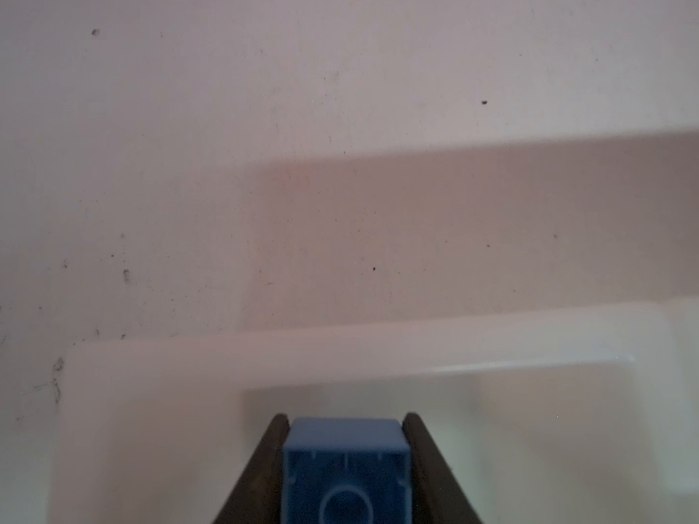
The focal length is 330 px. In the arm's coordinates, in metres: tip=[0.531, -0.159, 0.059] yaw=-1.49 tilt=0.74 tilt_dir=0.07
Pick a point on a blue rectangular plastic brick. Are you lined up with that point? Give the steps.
Blue rectangular plastic brick: pixel (345, 458)
Spot straight below the gripper: (341, 438)
Offset right in the image ≈ 0.000 m
Offset up in the image ≈ 0.001 m
Image right, in the arm's axes = (cos(yaw), sin(yaw)) = (cos(-1.49), sin(-1.49)) = (0.081, -0.997)
Image up, in the arm's axes = (-sin(yaw), cos(yaw)) = (0.997, 0.081)
Move = offset right × image right + offset up × image up = 0.000 × (0.081, -0.997) + 0.001 × (0.997, 0.081) = (0.001, 0.000) m
Goal = tip + move = (0.531, -0.159) + (0.001, 0.000) = (0.532, -0.159) m
Length of the move = √(0.001² + 0.000²) = 0.001 m
Lined up (within 0.02 m)? 0.001 < 0.02, so yes
